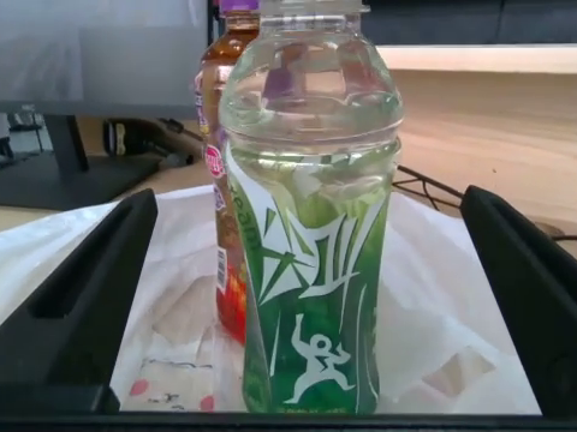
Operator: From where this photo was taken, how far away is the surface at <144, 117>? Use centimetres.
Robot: About 46.5cm.
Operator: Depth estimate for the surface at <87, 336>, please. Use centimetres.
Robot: 7.6cm, roughly.
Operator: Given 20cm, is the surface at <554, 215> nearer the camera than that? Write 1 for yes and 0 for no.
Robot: 0
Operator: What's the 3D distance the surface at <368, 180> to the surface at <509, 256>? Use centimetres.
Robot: Roughly 4.2cm in a straight line.
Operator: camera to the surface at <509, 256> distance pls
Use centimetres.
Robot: 9.9cm, roughly.
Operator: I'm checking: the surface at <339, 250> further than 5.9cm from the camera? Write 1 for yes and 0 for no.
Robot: 1
